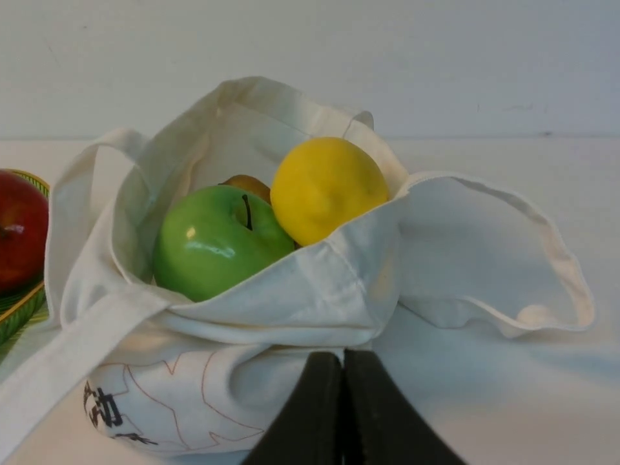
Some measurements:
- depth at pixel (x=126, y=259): 0.305m
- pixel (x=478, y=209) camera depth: 0.458m
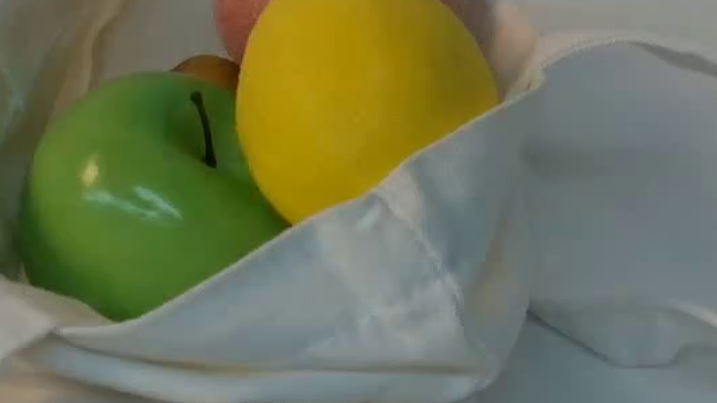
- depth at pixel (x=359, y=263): 0.254m
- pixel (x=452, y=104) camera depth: 0.288m
